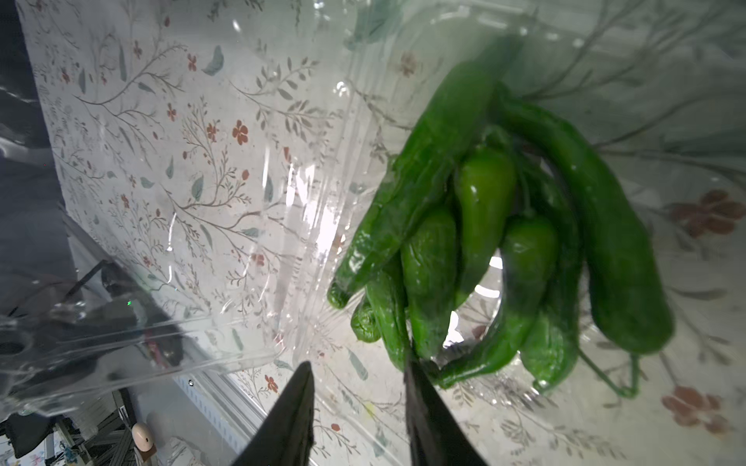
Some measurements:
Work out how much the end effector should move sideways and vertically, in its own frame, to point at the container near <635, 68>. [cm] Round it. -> Right: 9 centimeters, up: 9 centimeters.
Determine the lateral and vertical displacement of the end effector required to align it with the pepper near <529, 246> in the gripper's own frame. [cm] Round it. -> Right: 5 centimeters, up: 5 centimeters.
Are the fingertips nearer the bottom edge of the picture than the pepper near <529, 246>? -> Yes.
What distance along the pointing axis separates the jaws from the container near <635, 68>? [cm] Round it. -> 4 centimeters.
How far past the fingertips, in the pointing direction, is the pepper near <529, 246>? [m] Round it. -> 0.01 meters.
